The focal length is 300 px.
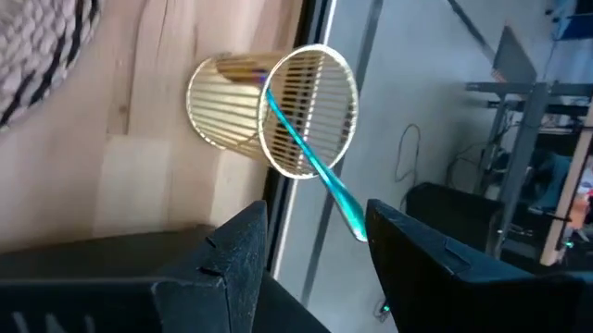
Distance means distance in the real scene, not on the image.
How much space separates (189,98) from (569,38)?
12.679 ft

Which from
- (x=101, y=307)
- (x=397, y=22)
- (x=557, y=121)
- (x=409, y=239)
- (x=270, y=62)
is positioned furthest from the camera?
(x=557, y=121)

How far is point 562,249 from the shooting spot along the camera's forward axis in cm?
179.4

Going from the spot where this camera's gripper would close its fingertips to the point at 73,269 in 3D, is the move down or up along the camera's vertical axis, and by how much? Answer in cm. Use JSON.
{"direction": "down", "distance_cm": 3.9}

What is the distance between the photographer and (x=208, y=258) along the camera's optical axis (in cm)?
6.4

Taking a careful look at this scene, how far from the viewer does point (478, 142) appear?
2455mm

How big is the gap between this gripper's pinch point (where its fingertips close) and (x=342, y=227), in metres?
1.62

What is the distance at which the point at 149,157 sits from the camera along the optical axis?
0.22m

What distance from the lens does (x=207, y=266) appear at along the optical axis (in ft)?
0.20

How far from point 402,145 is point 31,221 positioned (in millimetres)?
1851

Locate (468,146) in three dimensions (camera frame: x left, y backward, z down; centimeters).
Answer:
(-142.4, -239.3, -16.1)

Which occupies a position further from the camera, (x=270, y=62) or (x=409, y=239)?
(x=270, y=62)

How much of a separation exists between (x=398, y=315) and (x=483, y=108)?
113.29 inches

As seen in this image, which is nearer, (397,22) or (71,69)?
(71,69)

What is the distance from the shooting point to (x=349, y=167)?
155.0cm

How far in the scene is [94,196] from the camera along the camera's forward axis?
201mm

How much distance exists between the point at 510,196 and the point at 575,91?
706 mm

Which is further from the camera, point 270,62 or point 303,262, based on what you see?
point 303,262

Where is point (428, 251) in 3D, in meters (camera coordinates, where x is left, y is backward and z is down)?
(-0.031, -0.068, 0.019)

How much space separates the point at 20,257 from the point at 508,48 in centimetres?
323.2

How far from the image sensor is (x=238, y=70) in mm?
188

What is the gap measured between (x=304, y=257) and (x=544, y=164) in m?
1.96

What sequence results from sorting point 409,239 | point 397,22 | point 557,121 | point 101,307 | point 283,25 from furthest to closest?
point 557,121, point 397,22, point 283,25, point 409,239, point 101,307

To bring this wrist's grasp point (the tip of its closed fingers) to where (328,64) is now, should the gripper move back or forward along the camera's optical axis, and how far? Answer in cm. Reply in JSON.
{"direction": "forward", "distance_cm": 7.7}

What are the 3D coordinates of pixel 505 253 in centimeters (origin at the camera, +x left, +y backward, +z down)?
(-143.6, -198.4, 58.8)

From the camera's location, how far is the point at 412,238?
0.07 m

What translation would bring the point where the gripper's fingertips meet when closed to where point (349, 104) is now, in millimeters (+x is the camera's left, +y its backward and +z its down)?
(-29, -93, -61)
